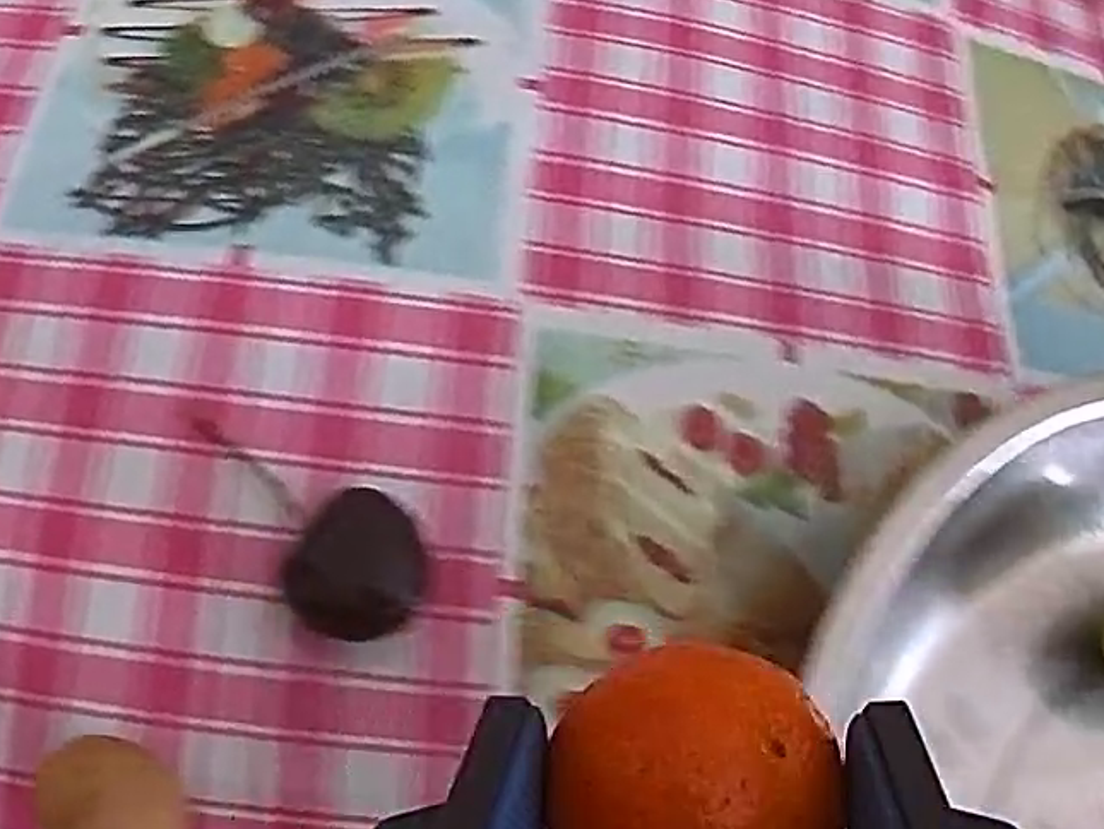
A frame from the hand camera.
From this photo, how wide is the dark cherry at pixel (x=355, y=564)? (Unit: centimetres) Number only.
2.6
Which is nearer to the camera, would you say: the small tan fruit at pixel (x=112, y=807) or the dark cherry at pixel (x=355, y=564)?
small tan fruit
